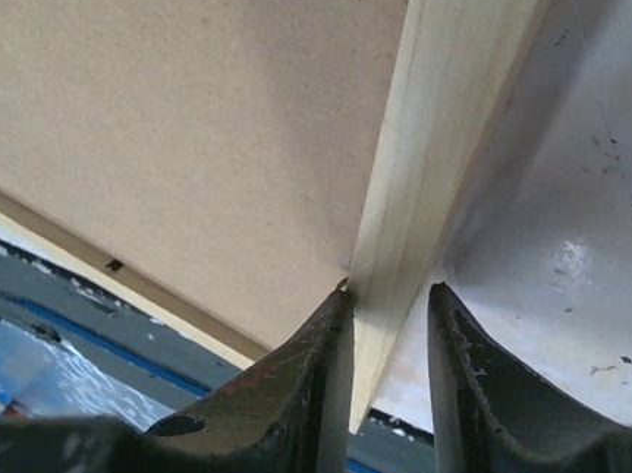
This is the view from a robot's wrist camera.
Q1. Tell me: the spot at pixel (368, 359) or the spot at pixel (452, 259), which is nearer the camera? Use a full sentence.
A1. Comparing the spot at pixel (368, 359) with the spot at pixel (452, 259), the nearer to the camera is the spot at pixel (452, 259).

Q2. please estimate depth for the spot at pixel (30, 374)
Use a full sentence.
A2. From where the picture was taken, the spot at pixel (30, 374) is about 0.601 metres away.

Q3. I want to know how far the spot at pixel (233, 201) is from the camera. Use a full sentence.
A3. The spot at pixel (233, 201) appears at a camera distance of 0.166 metres.

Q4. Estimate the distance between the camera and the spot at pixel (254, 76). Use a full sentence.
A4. From the look of it, the spot at pixel (254, 76) is 0.127 metres from the camera.

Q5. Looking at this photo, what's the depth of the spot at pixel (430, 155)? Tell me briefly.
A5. The depth of the spot at pixel (430, 155) is 0.106 metres.

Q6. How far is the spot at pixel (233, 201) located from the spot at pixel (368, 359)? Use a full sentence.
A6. A straight line from the spot at pixel (233, 201) to the spot at pixel (368, 359) would be 0.055 metres long.

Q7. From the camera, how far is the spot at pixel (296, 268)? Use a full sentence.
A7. The distance between the camera and the spot at pixel (296, 268) comes out to 0.174 metres.

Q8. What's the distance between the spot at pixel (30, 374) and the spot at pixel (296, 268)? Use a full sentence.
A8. The estimated distance from the spot at pixel (296, 268) to the spot at pixel (30, 374) is 0.504 metres.

